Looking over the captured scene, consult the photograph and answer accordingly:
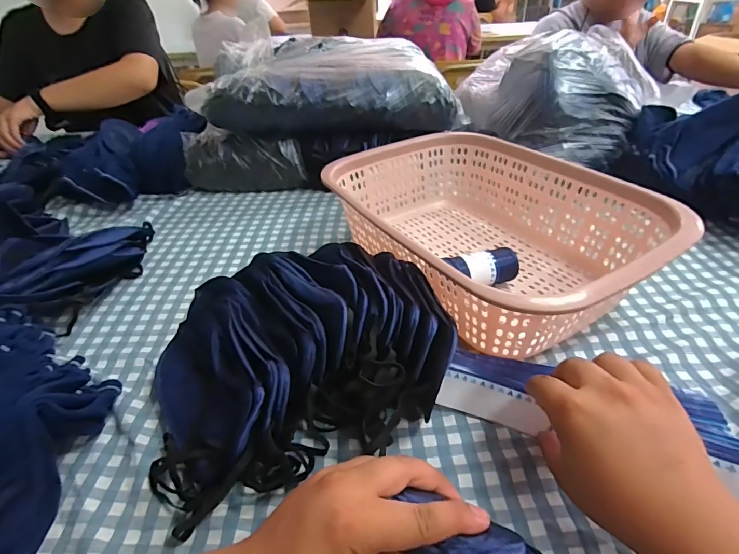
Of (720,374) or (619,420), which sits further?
(720,374)

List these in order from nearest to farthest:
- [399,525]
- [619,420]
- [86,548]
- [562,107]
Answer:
[399,525], [619,420], [86,548], [562,107]

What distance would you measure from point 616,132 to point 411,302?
537mm

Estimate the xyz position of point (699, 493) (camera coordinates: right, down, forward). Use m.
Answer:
(0.169, 0.111, 0.210)

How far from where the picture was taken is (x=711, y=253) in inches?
20.87

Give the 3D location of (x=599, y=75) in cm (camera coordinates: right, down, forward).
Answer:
(35.4, -31.1, 63.2)

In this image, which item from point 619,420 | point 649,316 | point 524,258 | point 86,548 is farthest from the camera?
point 524,258

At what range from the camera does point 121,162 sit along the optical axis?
2.189 ft

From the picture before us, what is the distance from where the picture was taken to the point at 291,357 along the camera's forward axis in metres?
0.329

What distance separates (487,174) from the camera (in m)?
0.609

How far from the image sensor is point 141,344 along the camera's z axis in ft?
1.451

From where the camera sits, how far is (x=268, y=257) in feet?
1.345

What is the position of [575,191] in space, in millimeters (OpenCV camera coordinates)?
(253, -105, 505)

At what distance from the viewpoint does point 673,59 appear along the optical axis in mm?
1324

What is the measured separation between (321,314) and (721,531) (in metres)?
0.268

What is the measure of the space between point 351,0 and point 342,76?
2.033 metres

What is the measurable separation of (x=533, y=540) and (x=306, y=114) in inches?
24.74

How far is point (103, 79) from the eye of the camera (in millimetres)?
1020

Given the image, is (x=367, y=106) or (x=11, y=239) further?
(x=367, y=106)

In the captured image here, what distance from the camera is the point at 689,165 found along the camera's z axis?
0.630 metres

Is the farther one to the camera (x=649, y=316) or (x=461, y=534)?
(x=649, y=316)

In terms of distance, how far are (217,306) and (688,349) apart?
460 millimetres

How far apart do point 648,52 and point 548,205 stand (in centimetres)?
127.2
